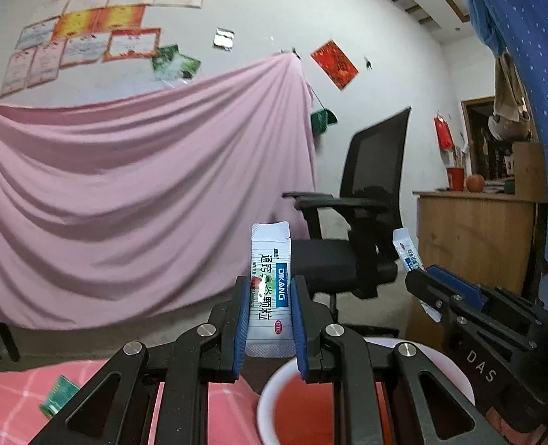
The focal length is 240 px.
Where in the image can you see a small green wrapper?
(59, 394)

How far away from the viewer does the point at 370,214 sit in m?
0.535

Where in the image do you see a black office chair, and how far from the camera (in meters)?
(365, 209), 0.527 meters

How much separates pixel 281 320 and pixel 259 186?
1001 mm

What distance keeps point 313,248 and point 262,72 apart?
0.912 metres

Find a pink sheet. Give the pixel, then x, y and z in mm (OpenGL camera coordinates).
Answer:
(128, 201), at (-562, 83, -814)

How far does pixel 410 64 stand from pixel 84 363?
9.788 feet

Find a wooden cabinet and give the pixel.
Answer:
[476, 232]

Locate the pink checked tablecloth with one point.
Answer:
[10, 410]

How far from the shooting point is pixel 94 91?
2.390 feet

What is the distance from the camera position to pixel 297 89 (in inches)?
44.73

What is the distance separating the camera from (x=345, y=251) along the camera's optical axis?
0.781 m

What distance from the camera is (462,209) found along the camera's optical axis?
52.8 centimetres

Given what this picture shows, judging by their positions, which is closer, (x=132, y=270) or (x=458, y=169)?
(x=458, y=169)

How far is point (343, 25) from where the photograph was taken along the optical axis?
1.359 metres

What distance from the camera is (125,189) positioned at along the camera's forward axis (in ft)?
2.670

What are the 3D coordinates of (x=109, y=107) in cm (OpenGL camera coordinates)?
(-67.1, 47.4, -74.1)

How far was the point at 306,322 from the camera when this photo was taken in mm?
83

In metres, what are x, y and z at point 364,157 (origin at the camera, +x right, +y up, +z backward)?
(0.354, 0.253, -0.880)

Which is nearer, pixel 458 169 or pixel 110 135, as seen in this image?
pixel 458 169

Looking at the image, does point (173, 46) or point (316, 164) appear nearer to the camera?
point (173, 46)

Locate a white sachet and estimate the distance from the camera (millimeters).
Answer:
(270, 268), 118 millimeters

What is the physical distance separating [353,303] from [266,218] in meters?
0.772
